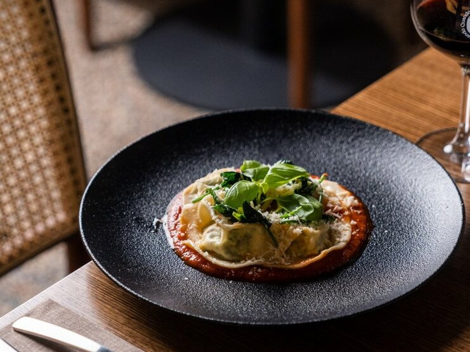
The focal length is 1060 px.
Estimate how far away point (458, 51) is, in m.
0.84
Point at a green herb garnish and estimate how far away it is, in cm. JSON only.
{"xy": [269, 194], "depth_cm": 78.0}
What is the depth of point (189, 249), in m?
0.76
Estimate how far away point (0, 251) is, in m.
1.08
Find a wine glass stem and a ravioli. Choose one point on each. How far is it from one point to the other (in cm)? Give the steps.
Wine glass stem: at (463, 128), depth ≈ 90.2 cm
Ravioli: at (266, 223), depth ≈ 75.3 cm
Difference in the image plane ≈ 18.1 cm
Depth difference = 90.2 - 75.3 = 14.9 cm
Total distance = sqrt(difference in the image plane^2 + depth difference^2) = sqrt(18.1^2 + 14.9^2) = 23.4 cm
